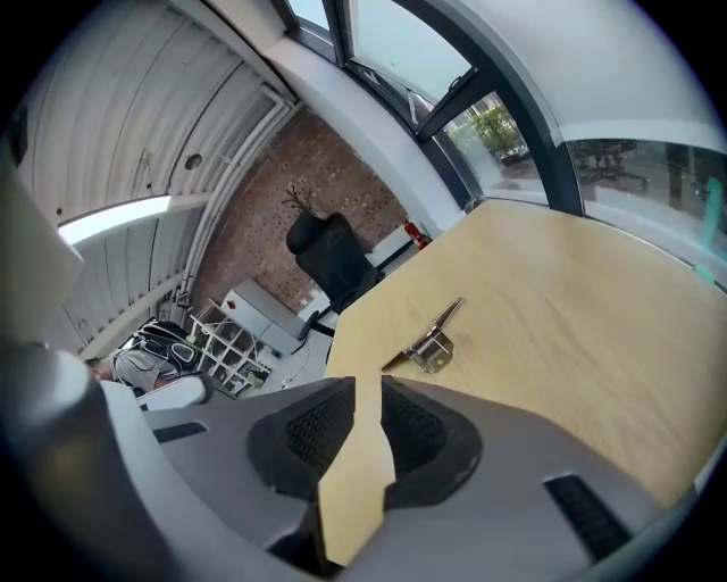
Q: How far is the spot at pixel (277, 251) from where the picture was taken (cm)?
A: approx. 257.3 cm
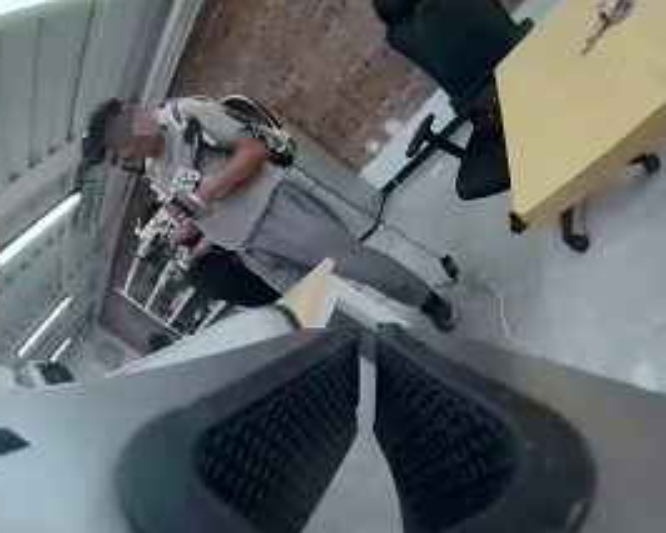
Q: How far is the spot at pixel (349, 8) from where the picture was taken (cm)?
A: approx. 251.2 cm
